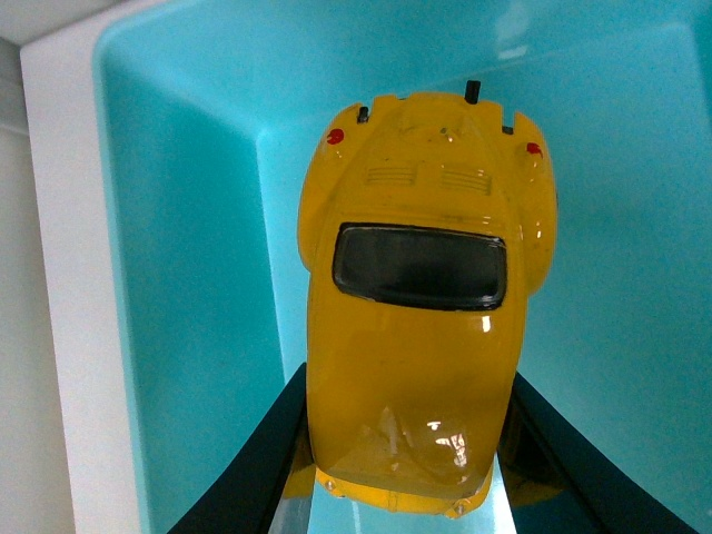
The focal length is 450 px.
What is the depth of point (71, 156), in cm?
30.2
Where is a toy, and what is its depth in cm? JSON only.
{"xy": [417, 312], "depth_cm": 6.9}
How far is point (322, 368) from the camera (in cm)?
7.3
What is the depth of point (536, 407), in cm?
7.9
